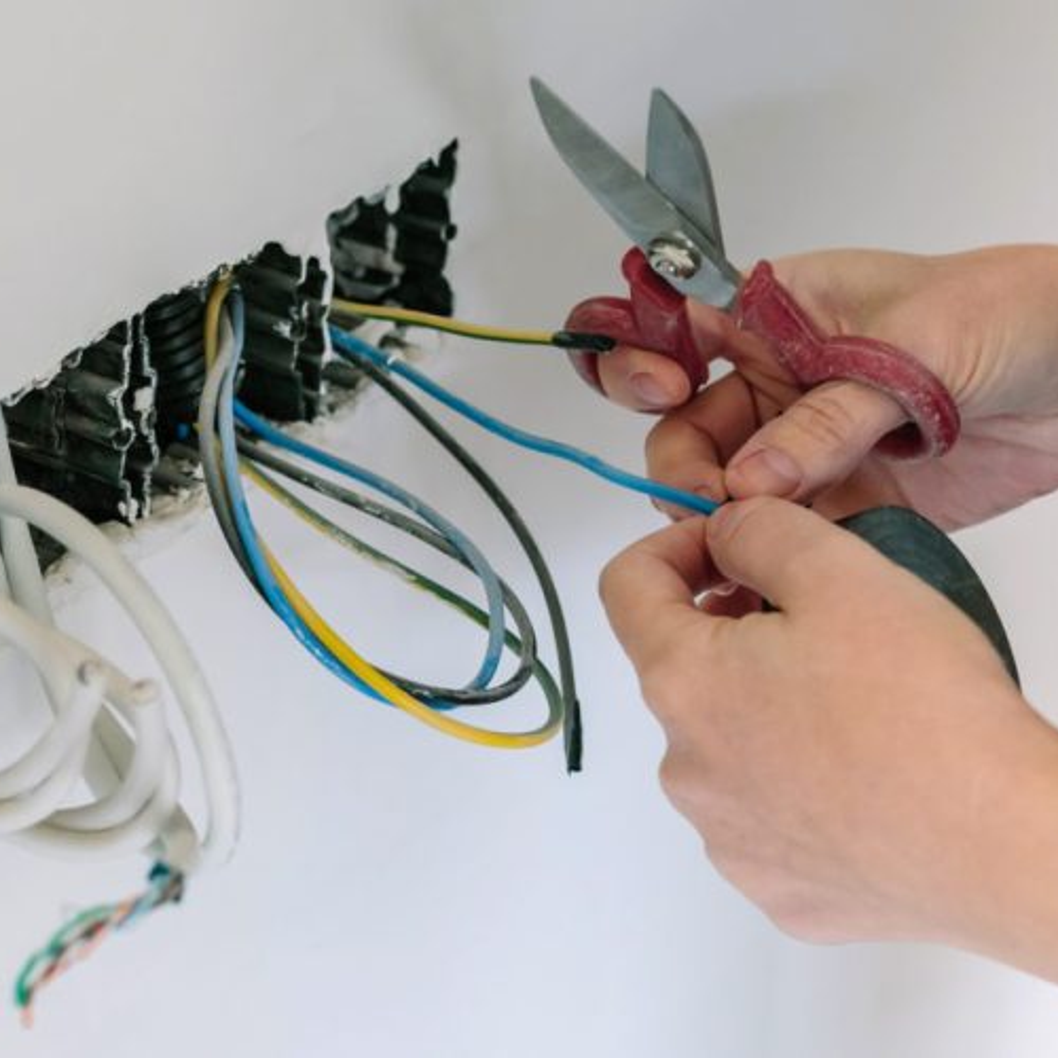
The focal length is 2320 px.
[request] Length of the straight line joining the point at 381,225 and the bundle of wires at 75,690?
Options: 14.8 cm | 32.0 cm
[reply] 32.0 cm
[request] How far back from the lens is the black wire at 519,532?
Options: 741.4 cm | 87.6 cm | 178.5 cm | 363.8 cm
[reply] 87.6 cm
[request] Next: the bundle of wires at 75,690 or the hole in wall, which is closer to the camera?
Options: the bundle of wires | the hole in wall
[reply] the bundle of wires
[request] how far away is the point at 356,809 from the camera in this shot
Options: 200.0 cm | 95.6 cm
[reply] 95.6 cm
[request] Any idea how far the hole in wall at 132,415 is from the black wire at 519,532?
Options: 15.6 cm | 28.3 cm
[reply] 15.6 cm
